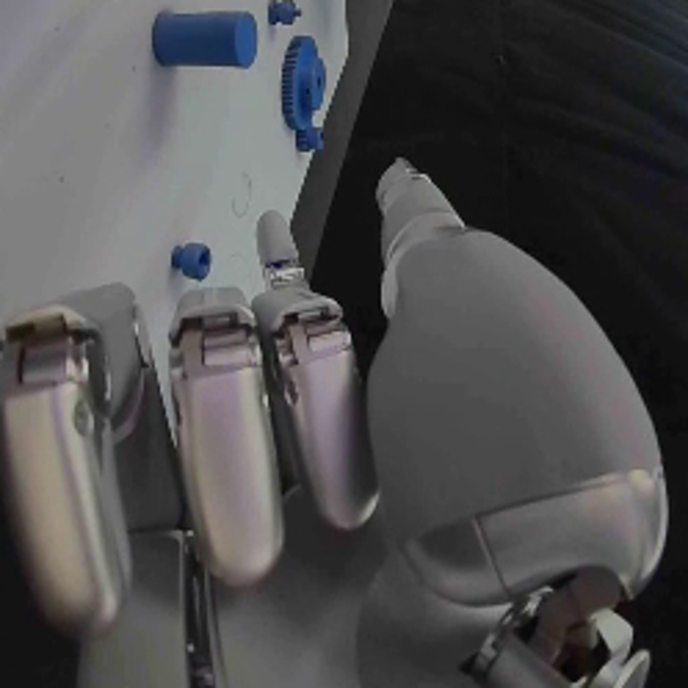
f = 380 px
larger camera distance the cylinder at (203, 40) or the spot at pixel (636, 67):
The spot at pixel (636, 67).
the spot at pixel (683, 15) minus the spot at pixel (413, 145) depth:
29.0 cm.
depth to the spot at pixel (236, 222):
22.5 cm.
distance camera to the spot at pixel (203, 59):
10.9 cm.
farther object (the spot at pixel (272, 192) | the spot at pixel (542, 70)):
The spot at pixel (542, 70).
dist the cylinder at (203, 40) to the spot at pixel (236, 222):
12.4 cm.
